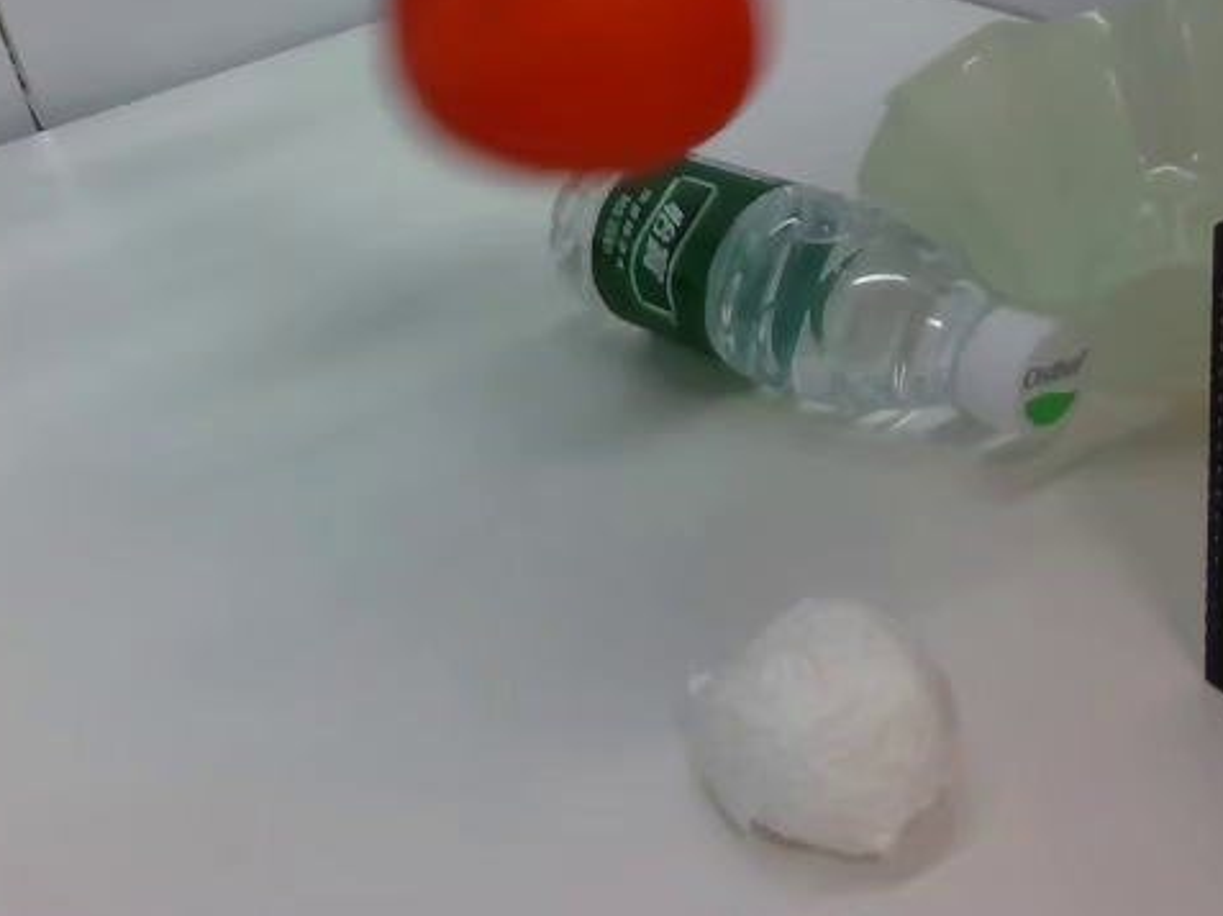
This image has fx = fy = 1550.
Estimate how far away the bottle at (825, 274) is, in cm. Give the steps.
True size ≈ 5.8 cm
Endpoints: (784, 390), (851, 201)
Apparent size = √((851 - 784)² + (390 - 201)²) = 201 px
Distance = focal length × true size / apparent size = 1550 × 5.8 / 201 = 44.7 cm
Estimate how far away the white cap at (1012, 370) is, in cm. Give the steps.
True size ≈ 3.1 cm
Endpoints: (959, 357), (1079, 387)
Apparent size = √((1079 - 959)² + (387 - 357)²) = 124 px
Distance = focal length × true size / apparent size = 1550 × 3.1 / 124 = 38.8 cm
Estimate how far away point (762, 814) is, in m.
0.317
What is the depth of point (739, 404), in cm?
47.4
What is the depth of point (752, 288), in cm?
44.7
